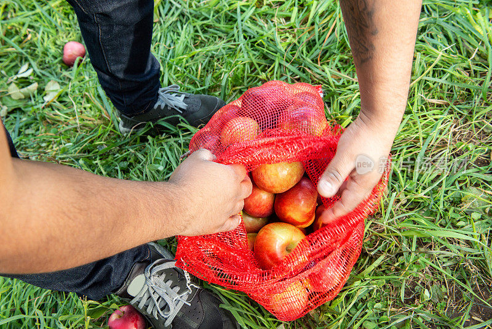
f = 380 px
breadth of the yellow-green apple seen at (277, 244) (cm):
7.9
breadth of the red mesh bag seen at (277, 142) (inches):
12.4
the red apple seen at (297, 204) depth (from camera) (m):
0.590
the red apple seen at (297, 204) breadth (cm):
7.5
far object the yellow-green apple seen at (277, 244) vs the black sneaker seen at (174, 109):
black sneaker
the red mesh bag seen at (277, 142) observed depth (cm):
56.0
